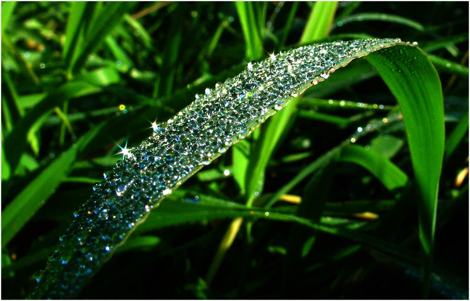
### What depth does the camera see the point at (154, 161) at (inches)?
4.5

### Estimate how far the overlapping grass blade seen at (141, 155) lies from the point at (148, 200) in the physical scene. Measure in inches.
0.5

### Please report the distance between the lens and the overlapping grass blade seen at (141, 155). Measure in inches.
4.6

### From the camera, how far is the point at (148, 200) (inches)?
4.3

### If I'm looking through this camera, how far away is the point at (237, 128) (inches)?
4.6

